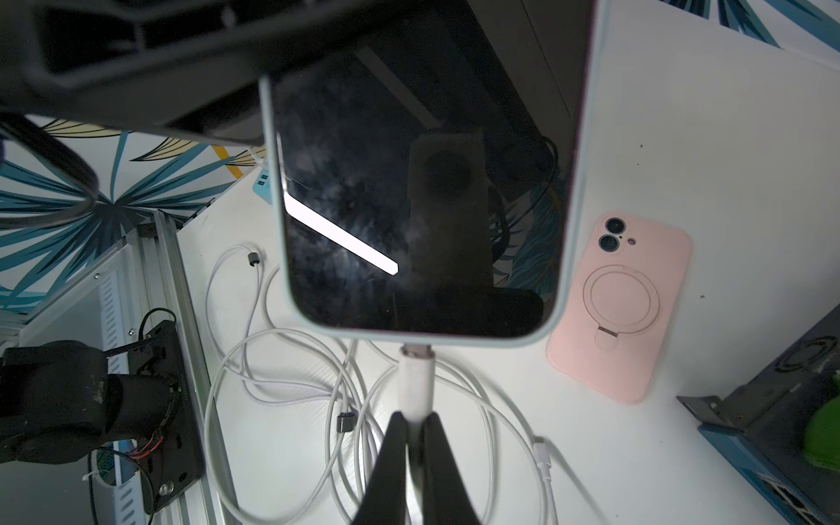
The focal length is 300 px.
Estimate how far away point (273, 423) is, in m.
0.322
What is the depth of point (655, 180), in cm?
29.2
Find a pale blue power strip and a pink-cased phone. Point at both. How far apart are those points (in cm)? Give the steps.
Pale blue power strip: at (260, 184), depth ≈ 41.5 cm
Pink-cased phone: at (605, 341), depth ≈ 25.1 cm
Gap across the image ≈ 41.2 cm
Depth gap = 41.5 − 25.1 = 16.4 cm
Straight-line distance = √(gap across the image² + depth gap²) = √(41.2² + 16.4²) = 44.3 cm
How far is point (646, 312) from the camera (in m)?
0.251
